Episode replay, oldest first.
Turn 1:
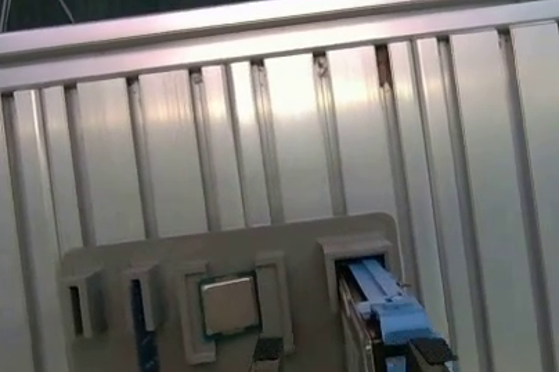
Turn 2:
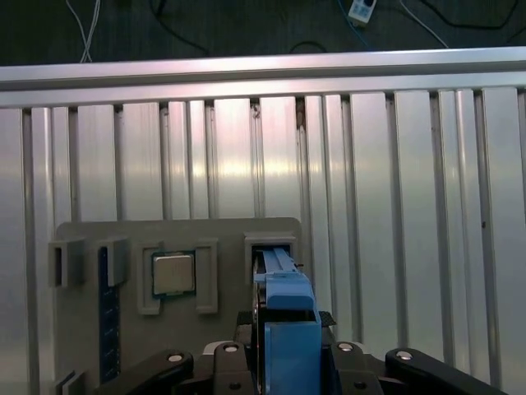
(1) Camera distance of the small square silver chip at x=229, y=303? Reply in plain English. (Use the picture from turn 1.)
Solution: 32.7 cm.
